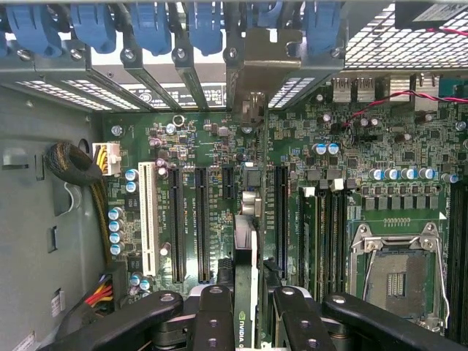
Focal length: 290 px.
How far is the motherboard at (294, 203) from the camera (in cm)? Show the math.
Actual size ~ 27.6 cm
Endpoints: (108, 185), (449, 218)
Apparent size = sqrt((449 - 108)**2 + (218 - 185)**2) = 343 px
Distance = focal length * actual size / apparent size = 290 * 27.6 / 343 = 23.3 cm
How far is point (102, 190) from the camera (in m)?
0.22
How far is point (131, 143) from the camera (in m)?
0.22
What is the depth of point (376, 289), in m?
0.23
